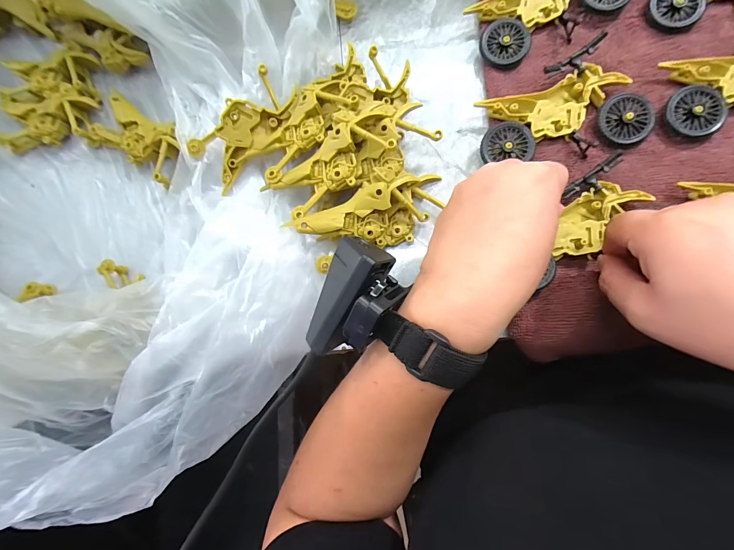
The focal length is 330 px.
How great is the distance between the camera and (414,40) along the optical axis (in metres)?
0.283

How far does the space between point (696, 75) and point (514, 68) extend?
12.4cm

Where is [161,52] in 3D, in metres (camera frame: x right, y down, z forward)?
(-0.173, -0.188, 0.276)

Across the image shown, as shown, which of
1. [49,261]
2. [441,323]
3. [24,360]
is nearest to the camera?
[441,323]

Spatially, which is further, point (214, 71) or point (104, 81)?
point (104, 81)

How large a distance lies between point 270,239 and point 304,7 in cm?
17.0

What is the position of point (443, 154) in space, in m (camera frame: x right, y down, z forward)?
(0.062, -0.098, 0.264)

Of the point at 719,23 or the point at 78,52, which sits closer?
the point at 719,23

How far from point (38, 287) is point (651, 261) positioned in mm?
440

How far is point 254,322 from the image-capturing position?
8.43 inches

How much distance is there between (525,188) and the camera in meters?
0.167

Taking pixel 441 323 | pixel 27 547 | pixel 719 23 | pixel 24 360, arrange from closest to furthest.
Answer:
1. pixel 441 323
2. pixel 24 360
3. pixel 719 23
4. pixel 27 547

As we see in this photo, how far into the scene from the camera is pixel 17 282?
0.293 metres

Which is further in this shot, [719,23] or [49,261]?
[49,261]

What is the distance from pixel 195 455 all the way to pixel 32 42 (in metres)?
0.438

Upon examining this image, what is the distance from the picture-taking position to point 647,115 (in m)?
0.234

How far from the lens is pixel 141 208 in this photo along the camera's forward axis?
0.948 feet

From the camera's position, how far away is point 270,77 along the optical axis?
0.267m

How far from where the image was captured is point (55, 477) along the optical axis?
0.638ft

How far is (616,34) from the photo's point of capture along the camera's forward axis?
0.254 m

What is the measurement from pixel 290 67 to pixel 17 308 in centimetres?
26.1

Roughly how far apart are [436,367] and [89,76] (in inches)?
16.18

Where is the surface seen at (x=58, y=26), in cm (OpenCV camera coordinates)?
(-29.1, -23.5, 30.9)
